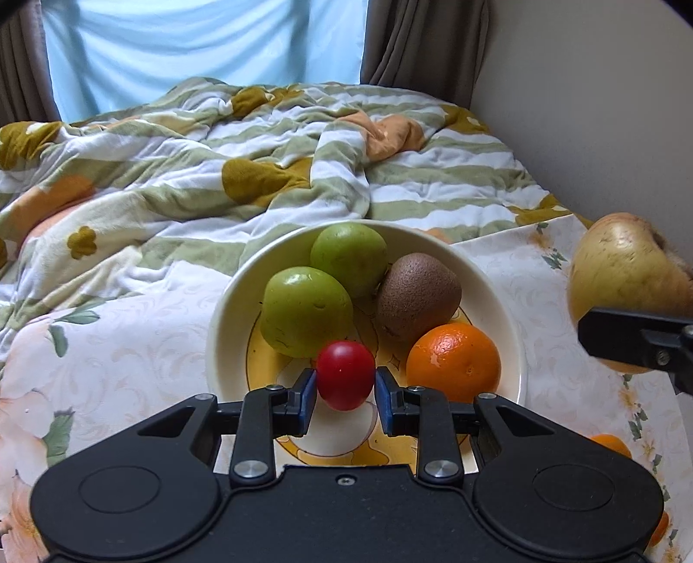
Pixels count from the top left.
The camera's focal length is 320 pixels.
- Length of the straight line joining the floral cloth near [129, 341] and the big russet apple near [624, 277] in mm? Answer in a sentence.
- Going straight from the floral cloth near [129, 341] to the big russet apple near [624, 277] covers 278 mm.
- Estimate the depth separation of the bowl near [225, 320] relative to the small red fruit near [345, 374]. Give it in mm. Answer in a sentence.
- The bowl near [225, 320] is farther from the camera than the small red fruit near [345, 374] by 45 mm.
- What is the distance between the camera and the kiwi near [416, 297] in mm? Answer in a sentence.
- The estimated depth of the kiwi near [416, 297] from the camera is 192 mm.
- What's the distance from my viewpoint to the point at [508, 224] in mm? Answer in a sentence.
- In camera coordinates, the point at [508, 224] has a depth of 492 mm.
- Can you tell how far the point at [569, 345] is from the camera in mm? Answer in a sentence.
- From the viewpoint of this photo, the point at [569, 345] is 230 mm away.
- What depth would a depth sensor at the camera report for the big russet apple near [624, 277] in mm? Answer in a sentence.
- The estimated depth of the big russet apple near [624, 277] from the camera is 79 mm.
